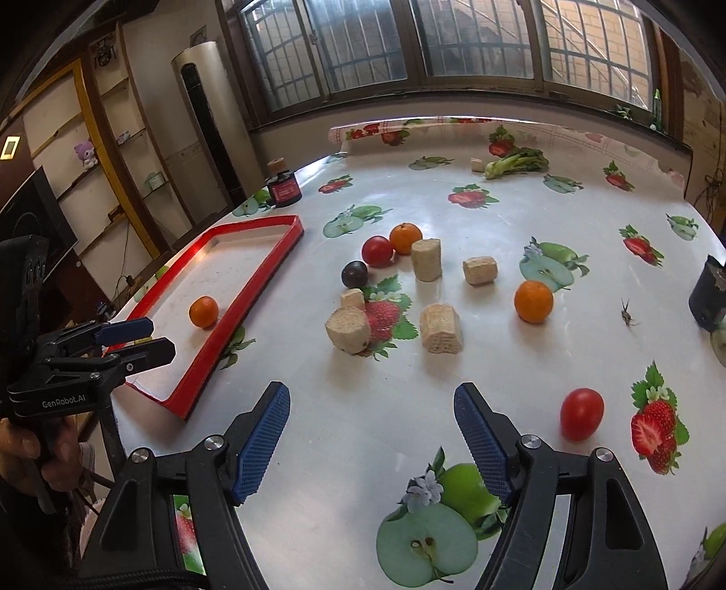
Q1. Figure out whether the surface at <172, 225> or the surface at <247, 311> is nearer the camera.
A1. The surface at <247, 311>

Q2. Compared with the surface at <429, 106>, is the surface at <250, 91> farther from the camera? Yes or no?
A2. Yes

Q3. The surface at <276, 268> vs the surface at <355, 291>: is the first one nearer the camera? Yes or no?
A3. No

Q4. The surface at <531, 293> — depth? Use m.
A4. Approx. 0.192 metres

